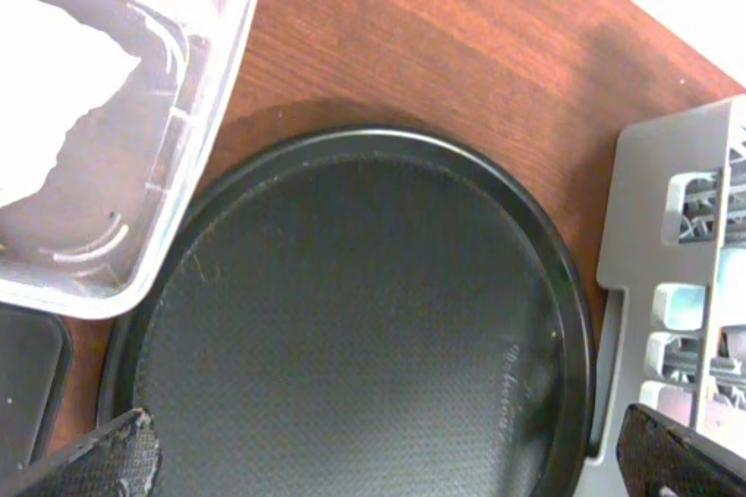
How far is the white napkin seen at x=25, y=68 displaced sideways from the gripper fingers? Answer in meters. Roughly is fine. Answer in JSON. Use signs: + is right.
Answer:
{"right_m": -0.17}
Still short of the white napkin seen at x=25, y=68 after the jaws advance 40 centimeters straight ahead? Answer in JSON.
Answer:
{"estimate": false}
